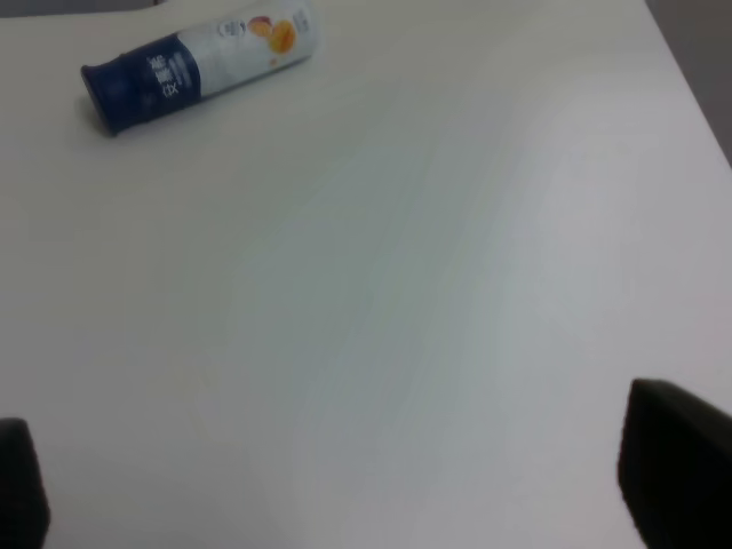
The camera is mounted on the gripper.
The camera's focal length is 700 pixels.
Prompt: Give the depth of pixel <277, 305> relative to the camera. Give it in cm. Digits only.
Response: 43.7

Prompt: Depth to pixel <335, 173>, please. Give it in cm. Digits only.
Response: 49.9

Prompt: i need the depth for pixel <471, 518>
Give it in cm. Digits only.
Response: 36.7

